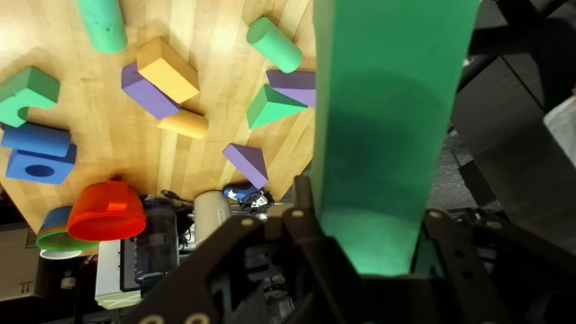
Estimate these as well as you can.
viewer distance to the green block at pixel (387, 112):
105mm
pixel (144, 208) distance to camera:
747mm
more distant: pixel (190, 279) or pixel (197, 144):
Pixel (197, 144)
pixel (494, 101) distance from viewpoint:
2254mm
distance camera to pixel (107, 16):
335mm
